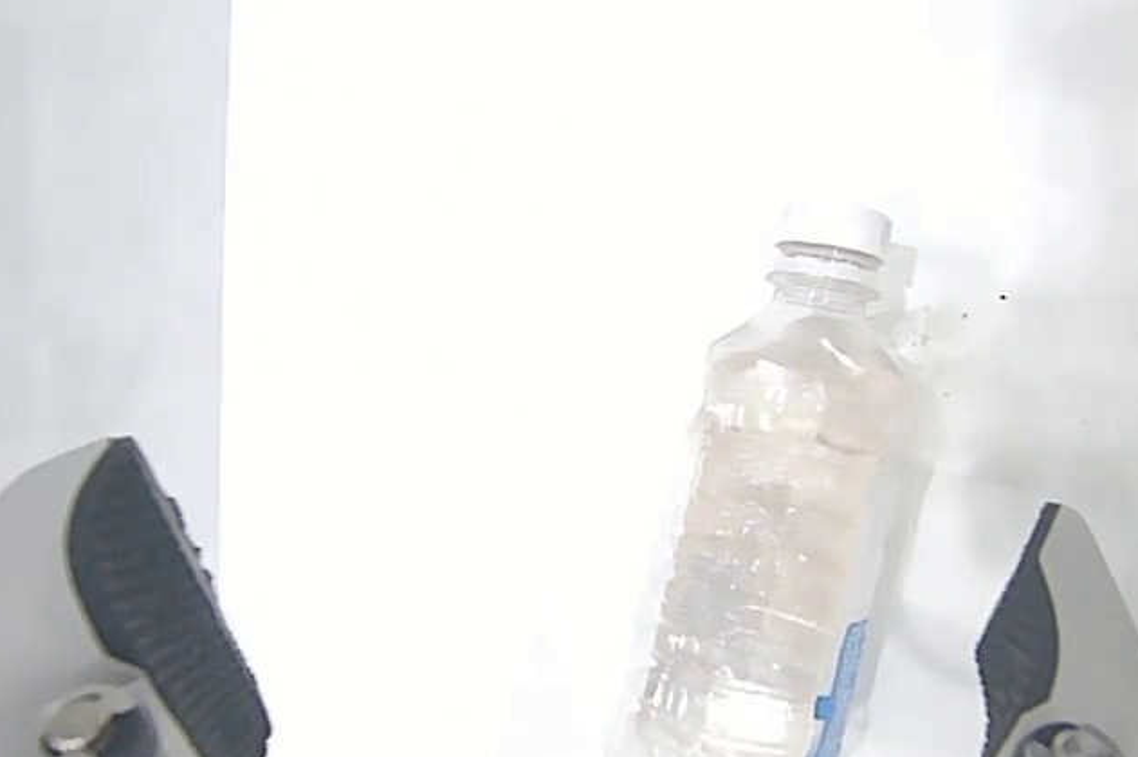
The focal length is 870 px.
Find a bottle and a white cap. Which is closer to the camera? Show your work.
Bottle: at (745, 696), depth ~ 28.5 cm
White cap: at (834, 226), depth ~ 25.9 cm
Comparison: 25.9 < 28.5
Closer: white cap
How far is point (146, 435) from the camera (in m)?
1.178
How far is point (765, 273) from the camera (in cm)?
27.6
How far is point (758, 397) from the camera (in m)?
0.279
